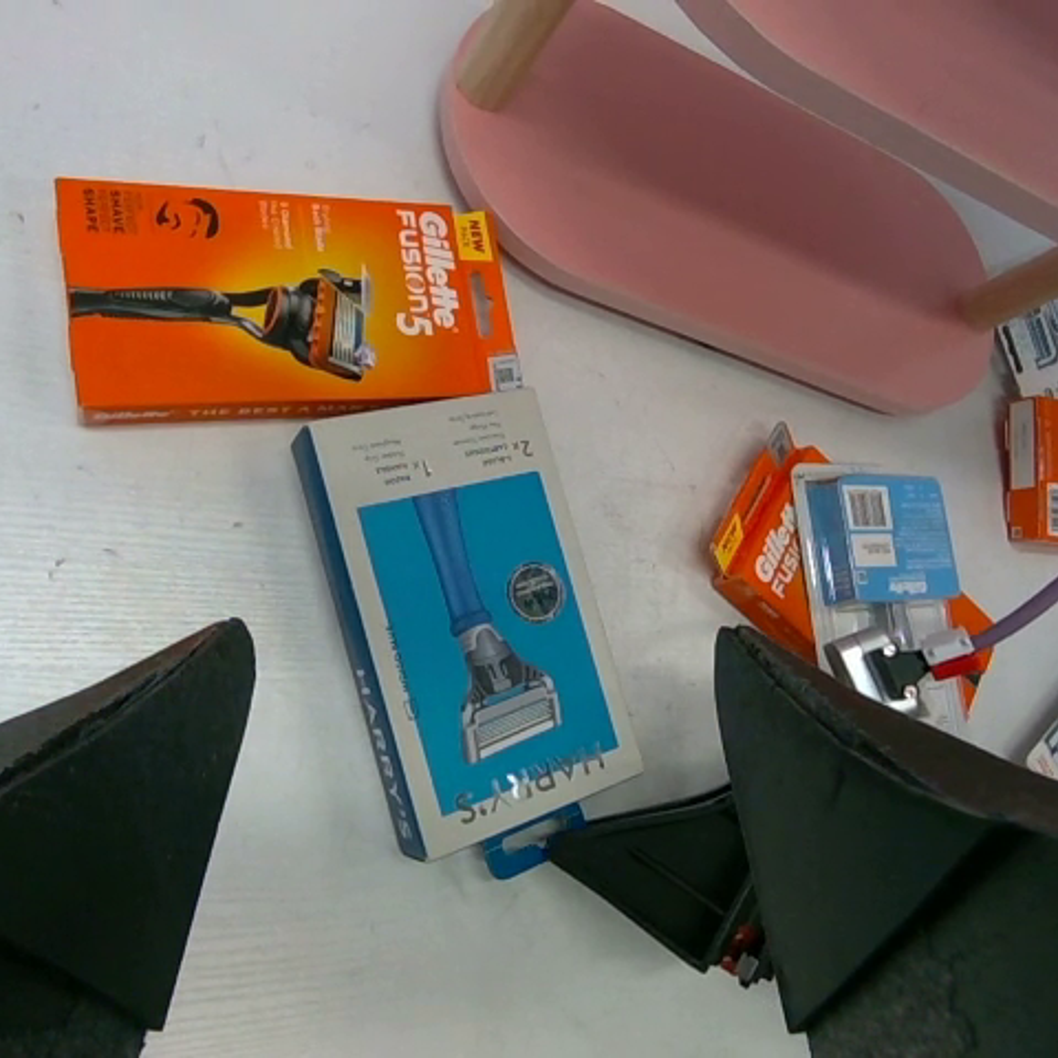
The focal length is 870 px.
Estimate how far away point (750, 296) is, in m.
0.493
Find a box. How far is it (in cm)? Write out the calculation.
Pixel: (463, 596)
Edges: (414, 409), (525, 822)
Size in pixels = √((525 - 414)² + (822 - 409)²) = 428 px
Physical size ≈ 18.6 cm
Distance from the camera = focal length · physical size / size in pixels = 870 · 18.6 / 428 = 37.8 cm
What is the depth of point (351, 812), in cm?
37.3
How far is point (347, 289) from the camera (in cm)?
39.5
